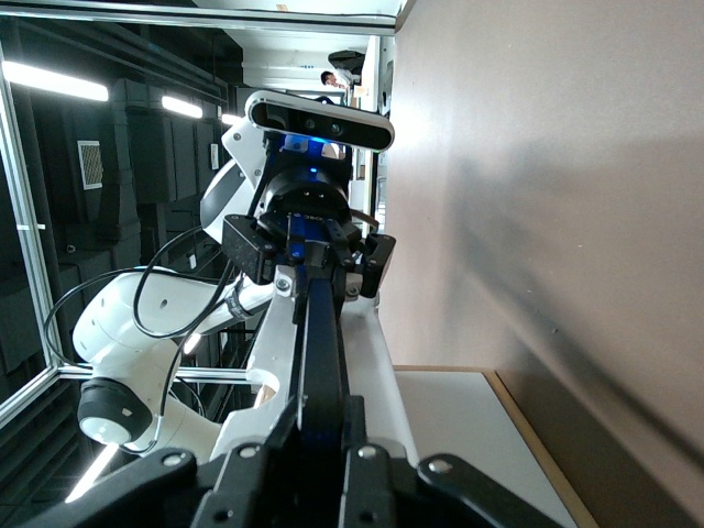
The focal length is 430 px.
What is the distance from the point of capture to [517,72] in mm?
364

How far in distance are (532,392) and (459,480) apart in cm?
24.5

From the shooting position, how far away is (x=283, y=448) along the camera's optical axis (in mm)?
123

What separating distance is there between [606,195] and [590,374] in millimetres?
104

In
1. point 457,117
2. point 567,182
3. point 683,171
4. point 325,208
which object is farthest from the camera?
point 457,117

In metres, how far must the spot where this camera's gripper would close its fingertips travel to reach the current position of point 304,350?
0.03

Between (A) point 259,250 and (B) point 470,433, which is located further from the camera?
(B) point 470,433

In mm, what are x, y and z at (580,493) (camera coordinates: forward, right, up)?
(255, 136, -137)

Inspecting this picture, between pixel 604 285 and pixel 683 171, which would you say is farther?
pixel 604 285

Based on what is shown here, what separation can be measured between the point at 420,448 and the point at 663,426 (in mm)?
160

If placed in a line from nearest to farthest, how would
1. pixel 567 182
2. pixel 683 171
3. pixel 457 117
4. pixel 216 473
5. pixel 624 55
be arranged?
pixel 216 473
pixel 683 171
pixel 624 55
pixel 567 182
pixel 457 117

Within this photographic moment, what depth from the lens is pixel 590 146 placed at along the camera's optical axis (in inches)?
10.00

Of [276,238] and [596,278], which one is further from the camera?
[276,238]

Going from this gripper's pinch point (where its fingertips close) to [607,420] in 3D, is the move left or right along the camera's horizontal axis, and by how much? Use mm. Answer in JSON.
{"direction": "right", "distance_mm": 149}

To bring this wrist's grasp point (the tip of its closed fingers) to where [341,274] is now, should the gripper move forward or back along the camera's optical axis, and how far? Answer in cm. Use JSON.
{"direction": "forward", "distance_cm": 9.9}

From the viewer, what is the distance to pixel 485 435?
320 millimetres

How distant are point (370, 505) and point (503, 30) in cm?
43.4

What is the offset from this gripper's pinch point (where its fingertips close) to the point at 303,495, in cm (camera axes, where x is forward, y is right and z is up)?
(-3.5, -0.5, -1.0)

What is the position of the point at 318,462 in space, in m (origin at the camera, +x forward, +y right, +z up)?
(0.131, -0.011, -0.061)

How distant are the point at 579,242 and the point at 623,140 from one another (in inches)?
2.59

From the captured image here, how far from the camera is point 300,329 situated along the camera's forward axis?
22.7 cm

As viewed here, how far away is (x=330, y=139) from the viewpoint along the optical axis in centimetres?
29.7

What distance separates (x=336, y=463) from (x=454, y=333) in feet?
1.41

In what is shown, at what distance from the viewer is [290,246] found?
273 millimetres

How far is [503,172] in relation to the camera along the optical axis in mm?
393

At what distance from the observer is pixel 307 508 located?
12.8cm

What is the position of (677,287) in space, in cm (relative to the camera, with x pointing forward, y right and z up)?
(18.5, 14.1, -1.0)
